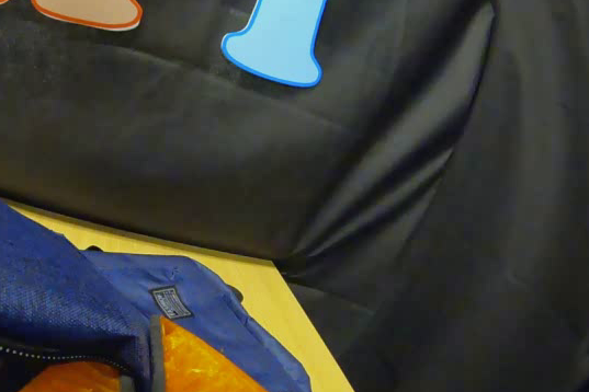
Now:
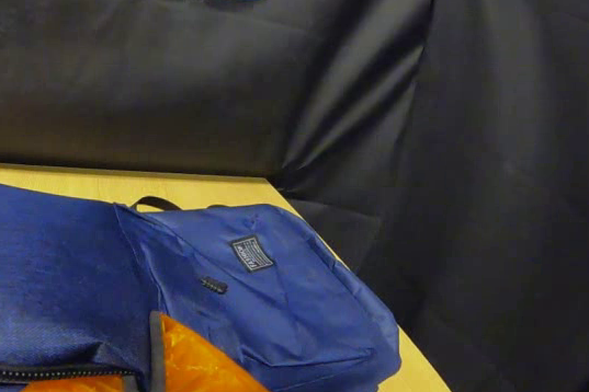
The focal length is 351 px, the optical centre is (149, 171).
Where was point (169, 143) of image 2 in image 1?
[186, 216]
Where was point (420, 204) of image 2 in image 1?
[417, 302]
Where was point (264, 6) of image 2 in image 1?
[309, 96]
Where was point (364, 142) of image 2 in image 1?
[376, 237]
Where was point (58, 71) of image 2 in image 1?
[95, 129]
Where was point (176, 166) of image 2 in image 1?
[190, 239]
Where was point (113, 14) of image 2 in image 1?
[161, 82]
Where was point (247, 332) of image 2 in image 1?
out of view
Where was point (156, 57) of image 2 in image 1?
[193, 131]
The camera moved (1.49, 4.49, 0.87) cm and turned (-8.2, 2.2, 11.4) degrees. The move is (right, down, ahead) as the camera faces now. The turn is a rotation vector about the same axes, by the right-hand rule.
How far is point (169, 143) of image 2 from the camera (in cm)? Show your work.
Match in image 1: (186, 216)
Lens distortion: too large to triangulate
Estimated depth ≈ 60.7 cm
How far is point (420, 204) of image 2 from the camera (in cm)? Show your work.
Match in image 1: (417, 302)
Lens distortion: too large to triangulate
Estimated depth ≈ 65.9 cm
